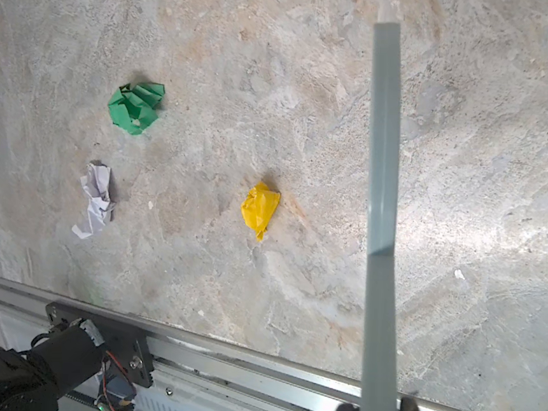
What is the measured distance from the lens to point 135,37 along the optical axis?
1.275 feet

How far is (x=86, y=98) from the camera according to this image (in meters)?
0.462

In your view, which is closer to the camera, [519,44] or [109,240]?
[519,44]

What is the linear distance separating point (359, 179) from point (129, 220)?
284 millimetres

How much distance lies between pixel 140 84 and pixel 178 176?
3.18 inches

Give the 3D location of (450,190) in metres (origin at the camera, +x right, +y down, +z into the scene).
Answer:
(0.108, -0.008, 0.245)

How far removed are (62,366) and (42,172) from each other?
0.208 m

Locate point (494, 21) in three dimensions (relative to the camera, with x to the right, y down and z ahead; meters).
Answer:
(0.114, -0.090, 0.200)

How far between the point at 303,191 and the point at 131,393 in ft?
1.274

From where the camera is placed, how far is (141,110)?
385 mm

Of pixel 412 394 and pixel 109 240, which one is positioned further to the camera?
pixel 109 240

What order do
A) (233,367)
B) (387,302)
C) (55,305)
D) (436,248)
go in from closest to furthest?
(387,302) < (436,248) < (233,367) < (55,305)

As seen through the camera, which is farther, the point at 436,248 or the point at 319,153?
the point at 319,153

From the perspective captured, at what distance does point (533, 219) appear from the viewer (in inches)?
8.56

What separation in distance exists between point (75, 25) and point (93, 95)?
59 millimetres

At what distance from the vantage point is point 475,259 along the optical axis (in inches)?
9.76

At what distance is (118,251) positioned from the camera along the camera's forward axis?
0.520 meters

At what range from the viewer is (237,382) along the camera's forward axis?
0.447 m

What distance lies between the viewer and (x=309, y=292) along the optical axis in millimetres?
350

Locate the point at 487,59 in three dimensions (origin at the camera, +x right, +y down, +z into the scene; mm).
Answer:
(114, -73, 208)

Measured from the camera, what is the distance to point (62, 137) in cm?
51.7

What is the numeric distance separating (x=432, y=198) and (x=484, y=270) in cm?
5.3

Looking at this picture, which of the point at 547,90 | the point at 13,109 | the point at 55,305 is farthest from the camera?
the point at 55,305
